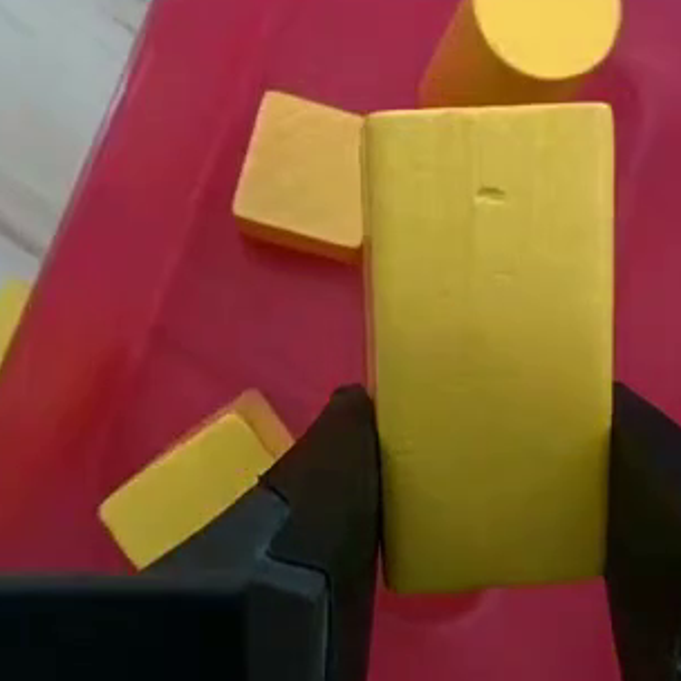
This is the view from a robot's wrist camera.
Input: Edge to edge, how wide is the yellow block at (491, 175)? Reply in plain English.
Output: Side to side, the width of the yellow block at (491, 175) is about 1.1 inches.
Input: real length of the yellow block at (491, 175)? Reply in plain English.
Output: At its longest, the yellow block at (491, 175) measures roughly 2.2 inches.
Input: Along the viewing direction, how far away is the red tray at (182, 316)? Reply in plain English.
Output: The distance from the camera to the red tray at (182, 316) is 7.4 inches.
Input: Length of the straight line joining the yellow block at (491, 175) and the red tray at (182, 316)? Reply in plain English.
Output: The estimated distance from the red tray at (182, 316) to the yellow block at (491, 175) is 4.9 inches.
